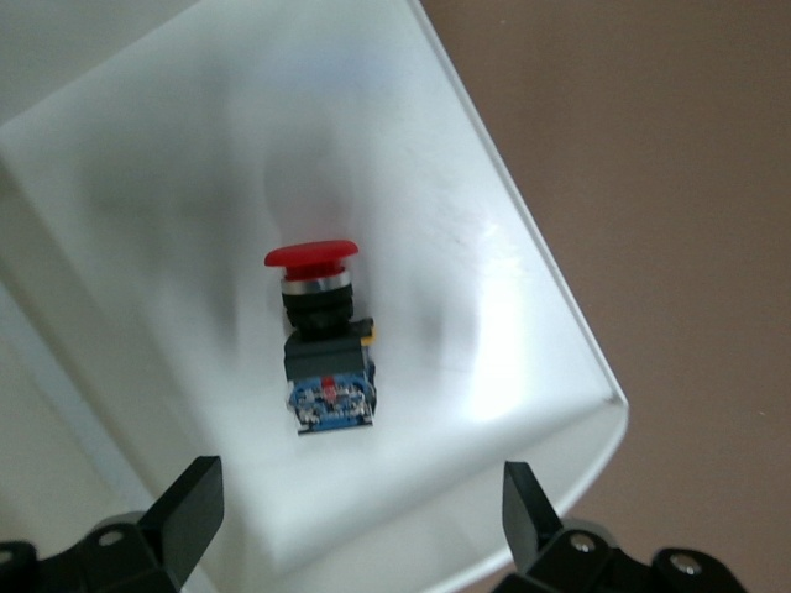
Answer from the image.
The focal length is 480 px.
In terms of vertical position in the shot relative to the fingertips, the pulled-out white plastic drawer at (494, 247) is further up.
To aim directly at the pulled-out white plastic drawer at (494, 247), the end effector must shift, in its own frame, up.
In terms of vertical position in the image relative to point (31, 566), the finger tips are further up.
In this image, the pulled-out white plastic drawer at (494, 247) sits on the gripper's right.
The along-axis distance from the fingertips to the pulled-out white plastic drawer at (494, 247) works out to 6.5 cm.
